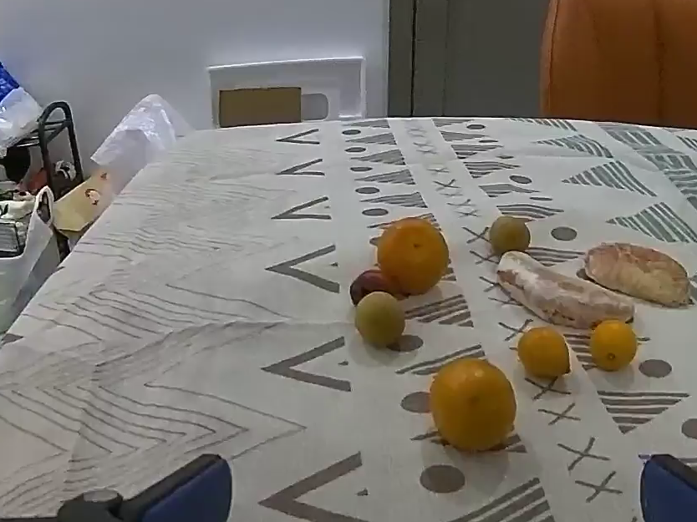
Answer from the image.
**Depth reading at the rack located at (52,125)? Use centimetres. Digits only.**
155.0

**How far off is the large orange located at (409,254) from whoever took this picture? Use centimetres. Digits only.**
34.7

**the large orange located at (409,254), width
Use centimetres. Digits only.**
4.3

